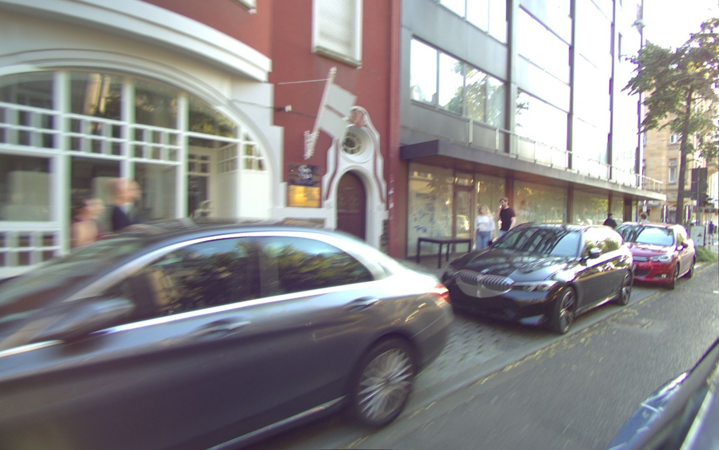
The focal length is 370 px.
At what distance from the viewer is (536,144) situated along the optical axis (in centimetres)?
1541

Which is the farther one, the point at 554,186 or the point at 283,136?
the point at 554,186

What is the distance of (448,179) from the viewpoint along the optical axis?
1167cm

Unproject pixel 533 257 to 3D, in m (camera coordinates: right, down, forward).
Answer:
(2.68, 0.52, 5.56)

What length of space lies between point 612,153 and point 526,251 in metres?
20.5

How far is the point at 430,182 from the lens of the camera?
11060 mm

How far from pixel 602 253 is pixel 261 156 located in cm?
630

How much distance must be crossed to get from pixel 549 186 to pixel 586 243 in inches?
418

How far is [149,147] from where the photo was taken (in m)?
6.17

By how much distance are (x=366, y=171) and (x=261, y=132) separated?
2.84 meters

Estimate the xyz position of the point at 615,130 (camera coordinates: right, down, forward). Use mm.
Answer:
(15217, -5054, 21707)

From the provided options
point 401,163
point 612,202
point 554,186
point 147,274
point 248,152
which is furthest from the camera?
point 612,202

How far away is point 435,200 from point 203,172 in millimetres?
6581

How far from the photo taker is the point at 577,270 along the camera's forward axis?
17.3ft

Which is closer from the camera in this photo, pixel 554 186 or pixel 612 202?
pixel 554 186

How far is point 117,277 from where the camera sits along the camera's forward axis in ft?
9.95

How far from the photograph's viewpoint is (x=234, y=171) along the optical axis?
7.39 m

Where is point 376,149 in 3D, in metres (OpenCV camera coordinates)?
(0.55, -1.73, 9.39)

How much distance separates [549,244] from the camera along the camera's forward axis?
705 cm

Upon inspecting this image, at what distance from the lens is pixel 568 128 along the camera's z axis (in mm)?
17916

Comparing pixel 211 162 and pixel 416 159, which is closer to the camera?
pixel 211 162

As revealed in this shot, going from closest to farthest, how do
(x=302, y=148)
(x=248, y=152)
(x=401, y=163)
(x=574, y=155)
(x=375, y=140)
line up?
1. (x=248, y=152)
2. (x=302, y=148)
3. (x=375, y=140)
4. (x=401, y=163)
5. (x=574, y=155)

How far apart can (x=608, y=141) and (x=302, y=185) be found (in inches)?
842
